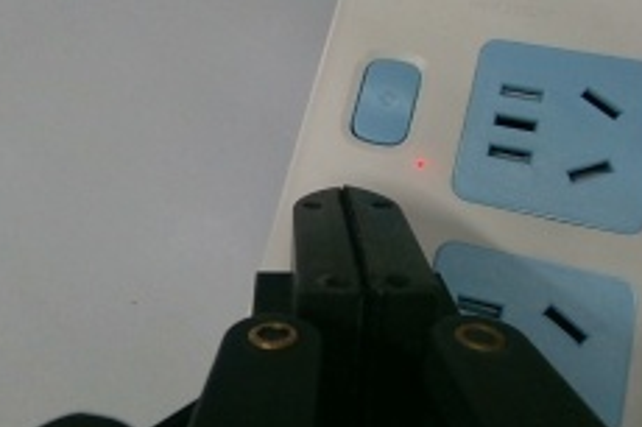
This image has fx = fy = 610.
**Held up as a printed transparency and seen from its printed side, which side of the white power strip @ (498,107) would the blue switch @ (392,79) be on, left or right?**
Left

**To line the blue switch @ (392,79) up vertically with the white power strip @ (498,107) in the picture, must the blue switch @ (392,79) slide to the left?**
No

